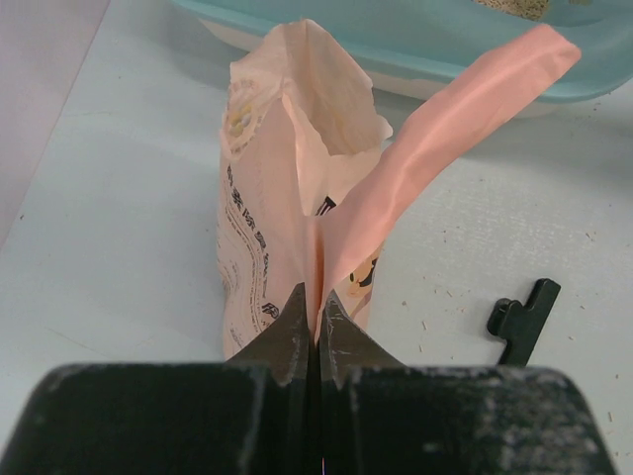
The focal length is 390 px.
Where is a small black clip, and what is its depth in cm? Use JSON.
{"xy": [517, 324], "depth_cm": 34.4}
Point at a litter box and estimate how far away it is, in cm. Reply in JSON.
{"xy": [411, 45], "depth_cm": 30.2}
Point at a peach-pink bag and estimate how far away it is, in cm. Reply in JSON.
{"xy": [282, 163], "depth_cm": 14.4}
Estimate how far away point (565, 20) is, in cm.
29.6
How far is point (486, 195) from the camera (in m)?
0.379
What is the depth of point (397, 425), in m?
0.031
